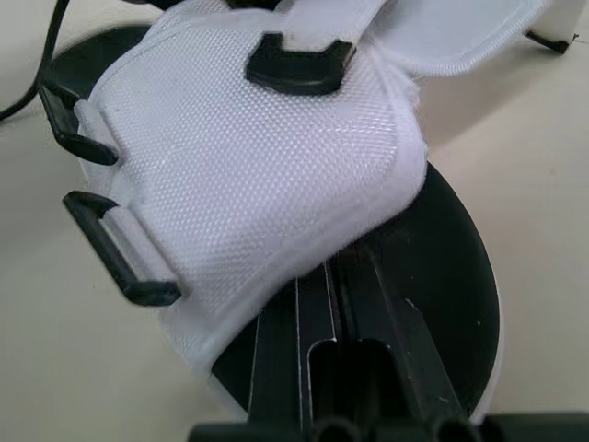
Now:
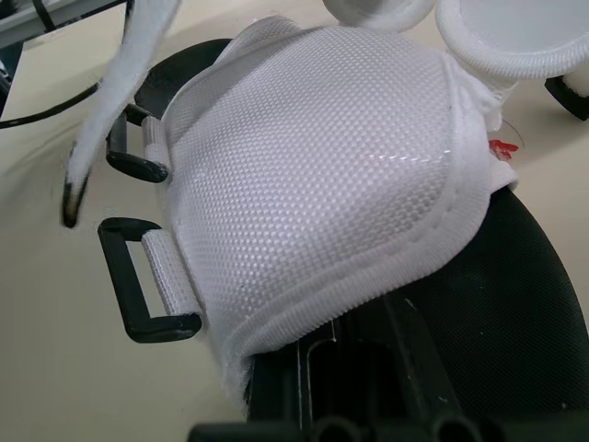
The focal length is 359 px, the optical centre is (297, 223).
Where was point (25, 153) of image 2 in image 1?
out of view
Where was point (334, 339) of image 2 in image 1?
on the gripper
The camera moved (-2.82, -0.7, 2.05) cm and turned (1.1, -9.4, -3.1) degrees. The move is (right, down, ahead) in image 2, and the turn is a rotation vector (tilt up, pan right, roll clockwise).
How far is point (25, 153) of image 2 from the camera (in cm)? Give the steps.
Match in image 1: out of view, so can't triangulate
Depth by eye ≈ 23.8 cm
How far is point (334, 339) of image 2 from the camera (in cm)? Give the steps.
Match in image 1: it moves with the camera, so can't triangulate
Depth by eye ≈ 6.5 cm
